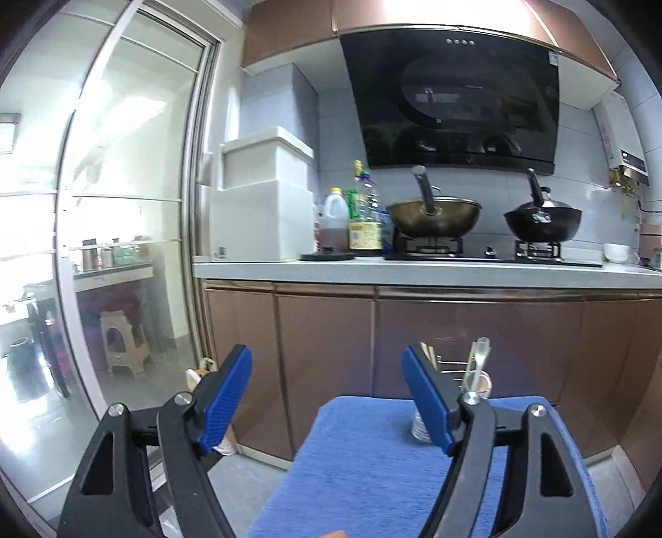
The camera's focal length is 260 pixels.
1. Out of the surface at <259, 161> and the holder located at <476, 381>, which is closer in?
the holder located at <476, 381>
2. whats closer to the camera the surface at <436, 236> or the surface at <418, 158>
the surface at <436, 236>
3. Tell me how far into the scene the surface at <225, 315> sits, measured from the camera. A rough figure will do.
around 721 millimetres
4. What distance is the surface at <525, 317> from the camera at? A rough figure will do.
around 452 millimetres
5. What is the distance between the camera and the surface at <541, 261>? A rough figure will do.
around 538 millimetres
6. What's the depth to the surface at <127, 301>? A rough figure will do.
around 681 millimetres
